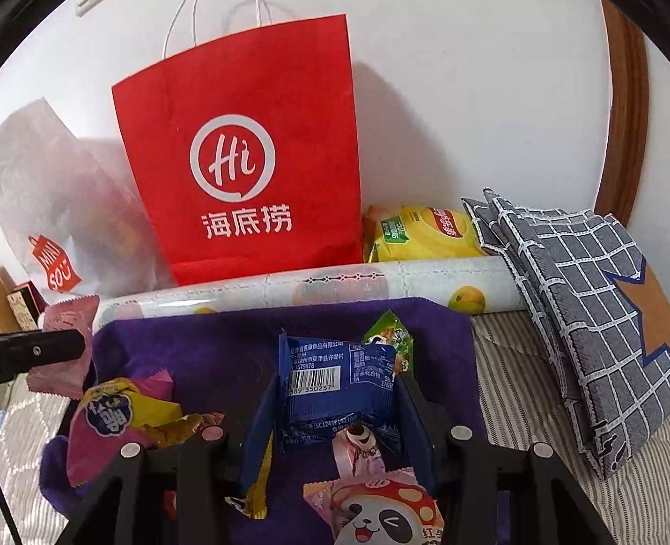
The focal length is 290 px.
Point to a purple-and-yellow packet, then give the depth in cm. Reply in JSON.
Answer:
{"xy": [106, 419], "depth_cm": 12.7}

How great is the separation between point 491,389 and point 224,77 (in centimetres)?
33.9

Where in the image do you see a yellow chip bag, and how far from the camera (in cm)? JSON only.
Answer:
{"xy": [424, 232], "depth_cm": 31.5}

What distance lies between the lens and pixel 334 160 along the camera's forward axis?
0.23 m

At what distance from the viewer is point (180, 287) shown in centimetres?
26.5

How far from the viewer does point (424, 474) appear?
0.06 m

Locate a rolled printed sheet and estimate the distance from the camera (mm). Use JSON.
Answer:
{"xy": [341, 284], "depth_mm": 251}

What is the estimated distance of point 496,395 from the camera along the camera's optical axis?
0.19 metres

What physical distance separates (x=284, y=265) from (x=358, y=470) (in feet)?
0.68

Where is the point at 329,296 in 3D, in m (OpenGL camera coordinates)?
(-0.005, -0.021, -0.246)

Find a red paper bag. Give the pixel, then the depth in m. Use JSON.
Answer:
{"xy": [243, 157], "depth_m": 0.232}

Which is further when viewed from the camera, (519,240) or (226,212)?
(226,212)

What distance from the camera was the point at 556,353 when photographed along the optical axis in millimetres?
181

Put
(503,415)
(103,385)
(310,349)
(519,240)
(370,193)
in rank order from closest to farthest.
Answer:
(310,349) < (103,385) < (503,415) < (519,240) < (370,193)

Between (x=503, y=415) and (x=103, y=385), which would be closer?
(x=103, y=385)

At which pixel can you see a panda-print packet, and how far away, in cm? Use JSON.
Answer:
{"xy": [382, 523], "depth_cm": 7.4}

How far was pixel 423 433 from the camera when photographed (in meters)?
0.07

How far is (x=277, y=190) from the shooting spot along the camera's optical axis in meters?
0.25

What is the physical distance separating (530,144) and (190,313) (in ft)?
1.56

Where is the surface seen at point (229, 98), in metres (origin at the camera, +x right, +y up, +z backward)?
(-0.087, 0.149, -0.199)

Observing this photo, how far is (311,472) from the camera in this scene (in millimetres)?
154

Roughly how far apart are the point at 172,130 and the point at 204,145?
3.8 cm
